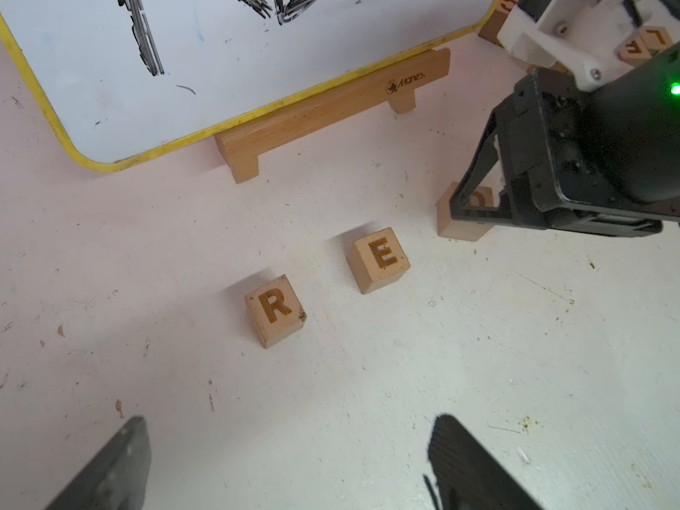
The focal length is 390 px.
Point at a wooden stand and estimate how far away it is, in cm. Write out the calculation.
Position in the image: (390, 85)
Edges: (224, 160), (448, 71)
Apparent size = sqrt((448 - 224)**2 + (160 - 71)**2) = 241 px
Actual size ~ 18.3 cm
Distance = focal length * actual size / apparent size = 390 * 18.3 / 241 = 29.6 cm
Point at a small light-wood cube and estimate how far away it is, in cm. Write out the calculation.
Position in the image: (278, 316)
Edges: (261, 286), (287, 335)
Apparent size = sqrt((287 - 261)**2 + (335 - 286)**2) = 55 px
Actual size ~ 3.2 cm
Distance = focal length * actual size / apparent size = 390 * 3.2 / 55 = 22.7 cm
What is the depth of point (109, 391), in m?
0.242
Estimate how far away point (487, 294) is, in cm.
28.2
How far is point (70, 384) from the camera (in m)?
0.242
